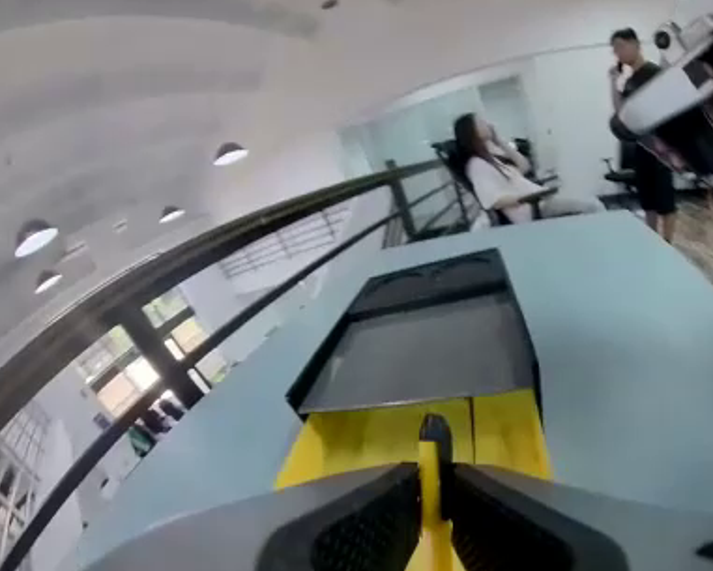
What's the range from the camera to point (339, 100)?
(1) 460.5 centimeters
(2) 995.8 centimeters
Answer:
(1) 460.5 centimeters
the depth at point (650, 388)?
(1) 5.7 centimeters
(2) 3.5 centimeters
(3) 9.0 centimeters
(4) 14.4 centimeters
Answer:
(4) 14.4 centimeters
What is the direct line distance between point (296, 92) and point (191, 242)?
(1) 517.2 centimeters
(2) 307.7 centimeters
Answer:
(1) 517.2 centimeters
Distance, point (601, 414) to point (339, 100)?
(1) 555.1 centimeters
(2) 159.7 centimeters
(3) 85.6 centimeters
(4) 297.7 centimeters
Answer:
(1) 555.1 centimeters
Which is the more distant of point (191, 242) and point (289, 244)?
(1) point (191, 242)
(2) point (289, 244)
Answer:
(2) point (289, 244)
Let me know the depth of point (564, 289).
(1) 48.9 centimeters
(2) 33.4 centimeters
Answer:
(2) 33.4 centimeters
